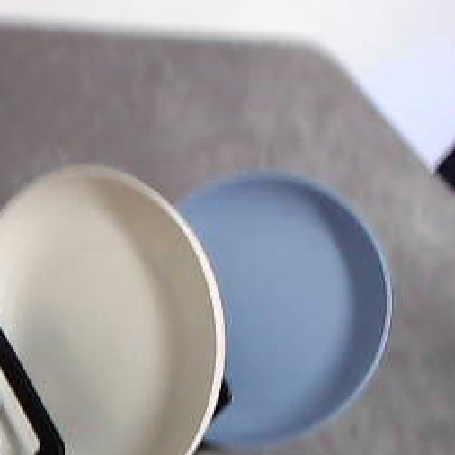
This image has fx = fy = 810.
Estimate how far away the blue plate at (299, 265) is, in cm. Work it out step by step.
Physical span: about 18.4 cm
Opposite edges: (276, 174), (307, 433)
Apparent span = sqrt((307 - 276)^2 + (433 - 174)^2) = 261 px
Depth = focal length * physical span / apparent span = 810 * 18.4 / 261 = 57.1 cm
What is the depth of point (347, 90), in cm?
108.3
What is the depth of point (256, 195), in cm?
58.9
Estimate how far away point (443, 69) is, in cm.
141.5
